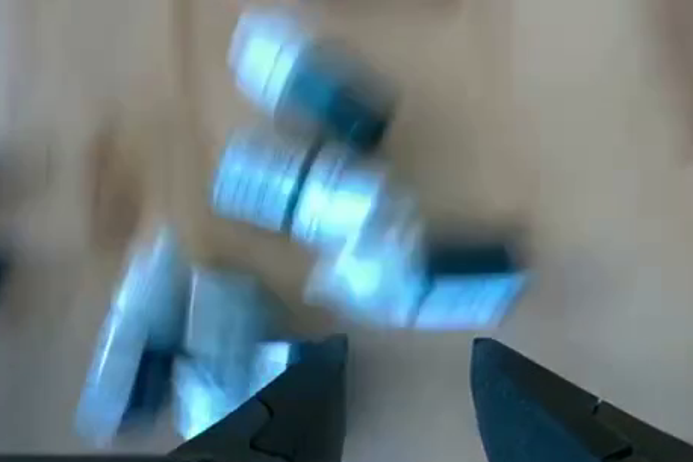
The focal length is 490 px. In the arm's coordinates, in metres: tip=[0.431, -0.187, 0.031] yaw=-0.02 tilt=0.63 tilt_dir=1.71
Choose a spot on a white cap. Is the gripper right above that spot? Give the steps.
White cap: at (271, 38)
Going straight down, the gripper lands at: (421, 369)
Gap right in the picture ≈ -0.037 m
Gap up in the picture ≈ 0.086 m
Picture right, in the arm's axes = (cos(yaw), sin(yaw)) = (cos(-0.02), sin(-0.02)) = (1.000, -0.020)
Picture up, in the arm's axes = (-sin(yaw), cos(yaw)) = (0.020, 1.000)
Move = gap right * picture right + gap up * picture up = -0.037 * (1.000, -0.020) + 0.086 * (0.020, 1.000) = (-0.035, 0.087) m
Target = tip + move = (0.431, -0.187) + (-0.035, 0.087) = (0.396, -0.100) m
Distance to move = sqrt((-0.035)^2 + 0.087^2) = 0.094 m
Lined up (within 0.02 m)? 0.094 >= 0.02, so no
